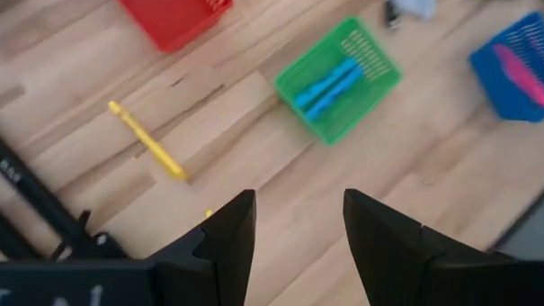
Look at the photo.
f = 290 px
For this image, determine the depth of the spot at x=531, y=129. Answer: about 20.7 in
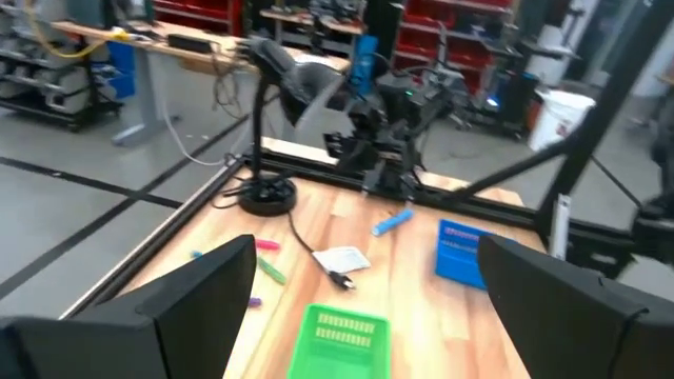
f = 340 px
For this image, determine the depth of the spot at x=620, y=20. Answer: about 149.4 in
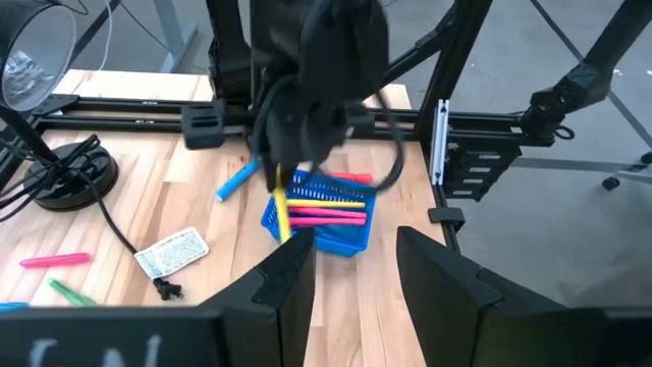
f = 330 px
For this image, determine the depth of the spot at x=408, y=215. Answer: about 22.2 in
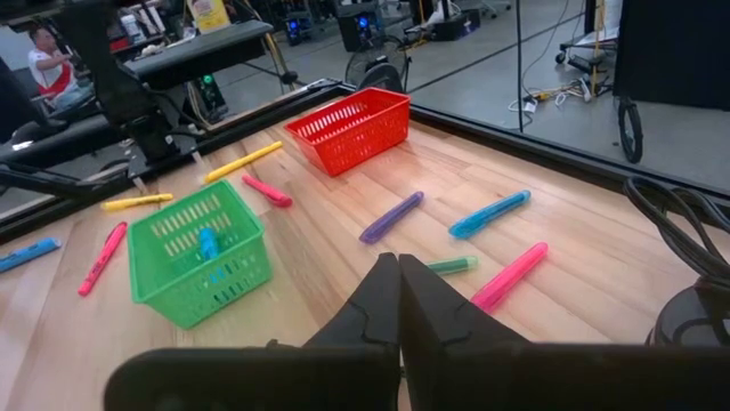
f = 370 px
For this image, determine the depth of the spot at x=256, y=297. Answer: about 13.1 in
